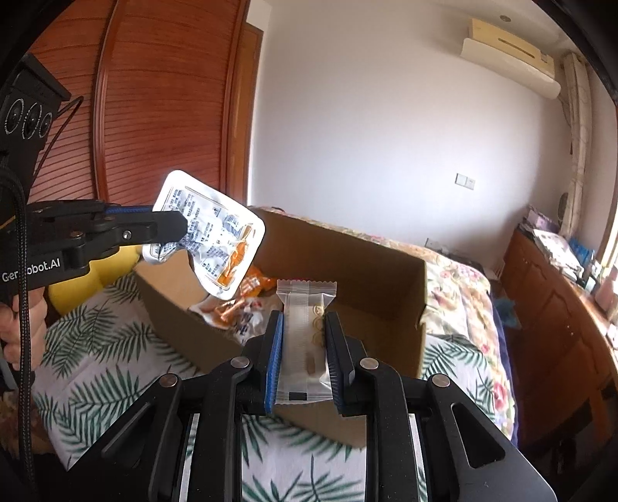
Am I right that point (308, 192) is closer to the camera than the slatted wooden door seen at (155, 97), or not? No.
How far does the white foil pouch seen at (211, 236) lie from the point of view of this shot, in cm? Approximately 15.7 cm.
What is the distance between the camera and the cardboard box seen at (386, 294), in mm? Approximately 352 mm.
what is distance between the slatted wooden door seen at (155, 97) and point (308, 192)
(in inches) Approximately 63.8 in.
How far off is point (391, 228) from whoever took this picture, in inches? Approximately 77.0 in.
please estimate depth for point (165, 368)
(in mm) Approximately 245 mm.
